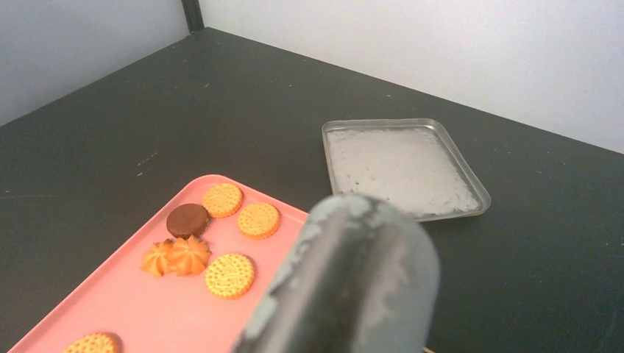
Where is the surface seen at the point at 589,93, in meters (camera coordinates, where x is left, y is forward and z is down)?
(-0.401, 0.449, -0.119)

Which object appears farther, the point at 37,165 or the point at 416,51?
the point at 416,51

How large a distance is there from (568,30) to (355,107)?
0.988ft

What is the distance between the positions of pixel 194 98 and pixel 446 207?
43.7 centimetres

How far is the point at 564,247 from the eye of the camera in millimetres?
349

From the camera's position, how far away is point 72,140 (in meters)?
0.475

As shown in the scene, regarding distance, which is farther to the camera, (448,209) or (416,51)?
(416,51)

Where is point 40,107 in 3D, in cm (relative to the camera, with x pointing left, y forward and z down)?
(50.6, 59.3, -13.3)

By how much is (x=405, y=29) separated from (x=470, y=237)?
14.33 inches

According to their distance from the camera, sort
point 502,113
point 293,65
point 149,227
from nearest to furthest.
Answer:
point 149,227 → point 502,113 → point 293,65

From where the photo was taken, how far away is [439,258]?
1.115 ft

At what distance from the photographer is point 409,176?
0.416 m

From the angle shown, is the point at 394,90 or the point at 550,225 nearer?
the point at 550,225

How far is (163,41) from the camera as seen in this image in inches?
29.71

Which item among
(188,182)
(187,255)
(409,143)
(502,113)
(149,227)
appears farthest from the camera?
(502,113)

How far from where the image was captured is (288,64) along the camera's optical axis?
63.5 centimetres

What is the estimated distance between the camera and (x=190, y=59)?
650 millimetres

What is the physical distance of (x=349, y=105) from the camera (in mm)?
536

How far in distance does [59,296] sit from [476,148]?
0.537 metres

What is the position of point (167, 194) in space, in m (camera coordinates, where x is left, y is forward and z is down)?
(0.178, 0.401, 0.022)

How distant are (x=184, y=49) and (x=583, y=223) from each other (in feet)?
2.453

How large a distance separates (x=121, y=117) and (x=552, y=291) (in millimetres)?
623

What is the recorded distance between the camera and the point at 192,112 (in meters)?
0.524
